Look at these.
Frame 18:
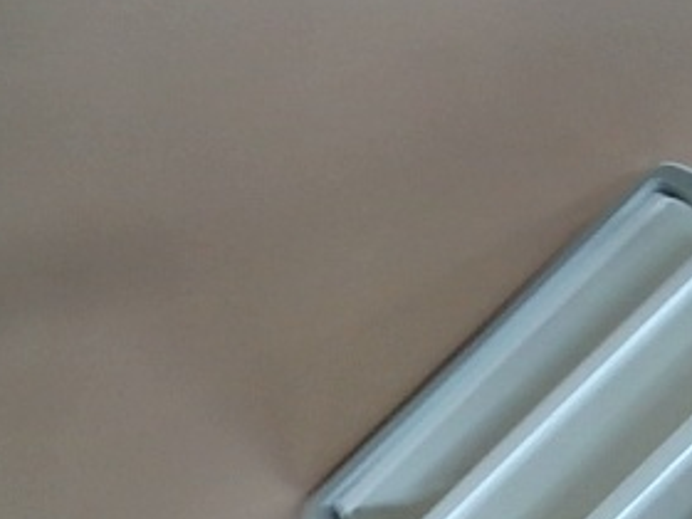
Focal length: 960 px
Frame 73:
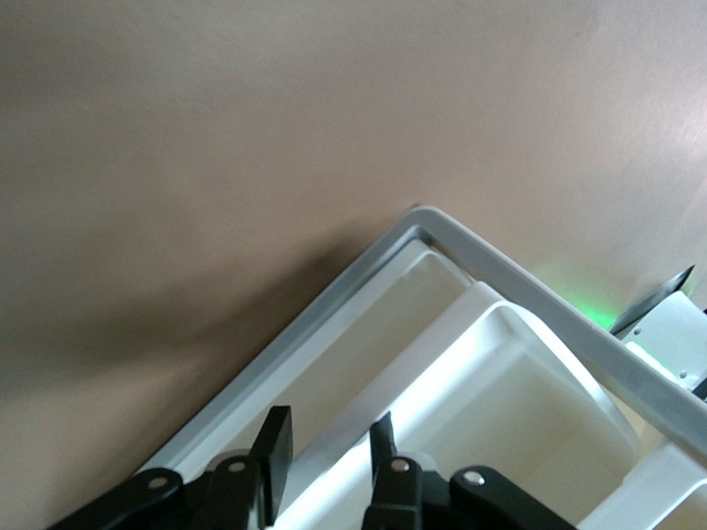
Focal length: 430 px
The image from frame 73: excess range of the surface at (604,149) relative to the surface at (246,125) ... 144 millimetres
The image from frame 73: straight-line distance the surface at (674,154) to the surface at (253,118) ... 377 millimetres
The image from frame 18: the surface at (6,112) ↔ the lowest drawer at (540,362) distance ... 296 millimetres
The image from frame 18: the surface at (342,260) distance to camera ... 486 millimetres
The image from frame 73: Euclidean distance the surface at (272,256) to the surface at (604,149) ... 246 millimetres
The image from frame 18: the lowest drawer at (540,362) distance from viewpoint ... 517 millimetres
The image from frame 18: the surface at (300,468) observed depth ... 530 millimetres
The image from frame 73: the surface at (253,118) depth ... 152 millimetres
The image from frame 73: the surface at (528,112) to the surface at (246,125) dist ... 156 millimetres
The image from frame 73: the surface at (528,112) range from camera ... 229 millimetres
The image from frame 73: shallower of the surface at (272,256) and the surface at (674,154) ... the surface at (272,256)
